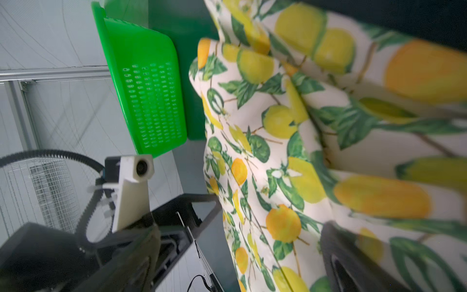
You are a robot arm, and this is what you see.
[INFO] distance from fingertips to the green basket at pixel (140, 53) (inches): 10
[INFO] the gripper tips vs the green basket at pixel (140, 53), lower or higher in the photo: lower
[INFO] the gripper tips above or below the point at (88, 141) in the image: below
